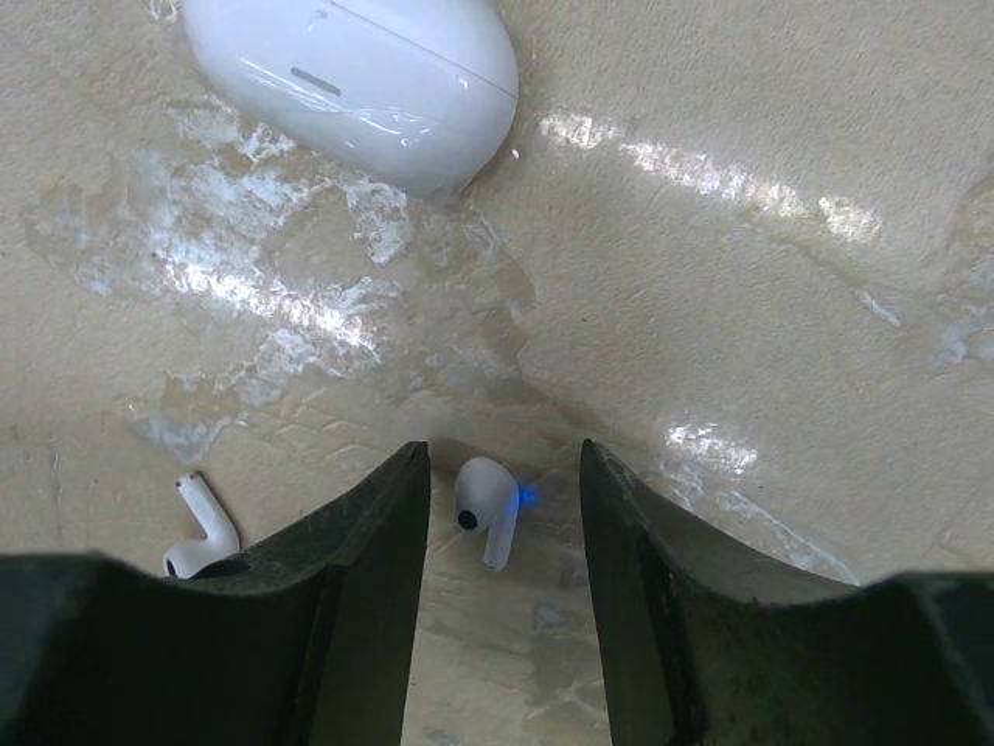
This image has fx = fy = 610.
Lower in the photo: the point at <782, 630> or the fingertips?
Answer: the point at <782, 630>
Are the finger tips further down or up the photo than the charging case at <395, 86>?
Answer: down
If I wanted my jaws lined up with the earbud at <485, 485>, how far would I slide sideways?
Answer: 4 mm left
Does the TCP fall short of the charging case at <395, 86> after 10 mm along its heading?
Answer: yes
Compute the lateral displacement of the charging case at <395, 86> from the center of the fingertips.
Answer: 19 mm left
